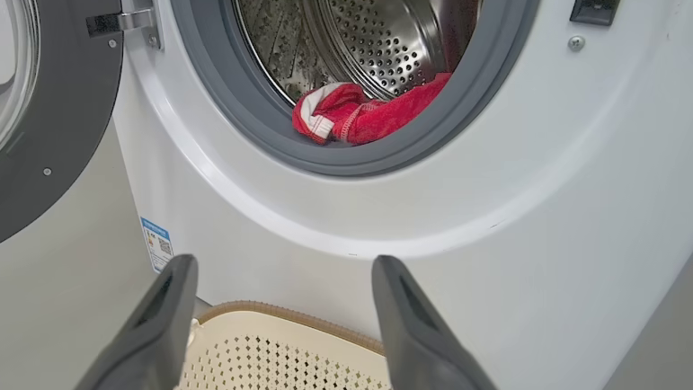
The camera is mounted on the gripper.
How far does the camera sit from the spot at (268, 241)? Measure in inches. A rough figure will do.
20 inches.
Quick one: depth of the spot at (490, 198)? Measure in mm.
358 millimeters.
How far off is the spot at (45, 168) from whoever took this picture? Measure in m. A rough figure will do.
0.43 meters.
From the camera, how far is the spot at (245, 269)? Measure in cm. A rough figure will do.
55 centimeters.
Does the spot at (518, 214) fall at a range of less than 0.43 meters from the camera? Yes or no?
Yes.
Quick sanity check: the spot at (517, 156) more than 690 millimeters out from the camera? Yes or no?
No.
